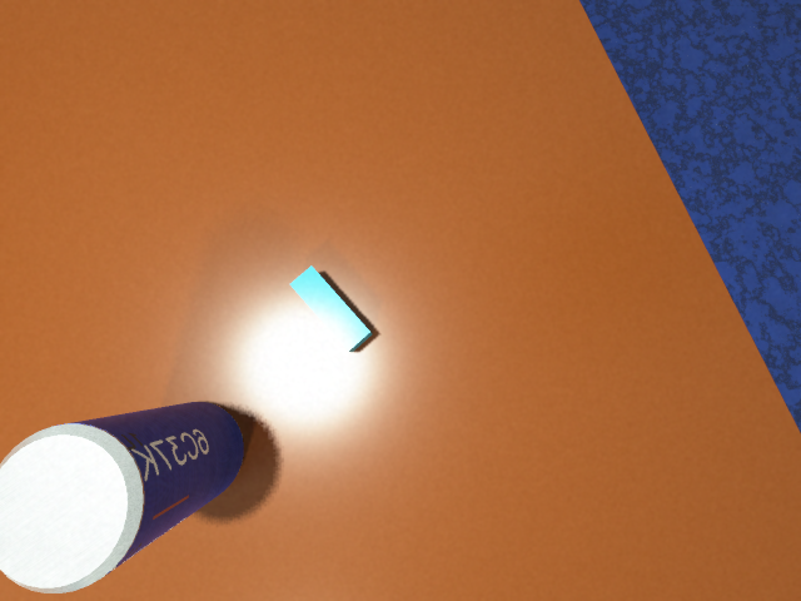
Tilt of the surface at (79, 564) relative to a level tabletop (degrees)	0
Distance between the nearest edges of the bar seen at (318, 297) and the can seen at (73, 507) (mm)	89
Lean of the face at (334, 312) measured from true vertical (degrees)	90
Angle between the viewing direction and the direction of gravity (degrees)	9
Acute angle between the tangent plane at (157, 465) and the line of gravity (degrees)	0
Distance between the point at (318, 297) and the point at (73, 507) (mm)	162
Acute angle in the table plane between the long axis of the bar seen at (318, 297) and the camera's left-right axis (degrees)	48
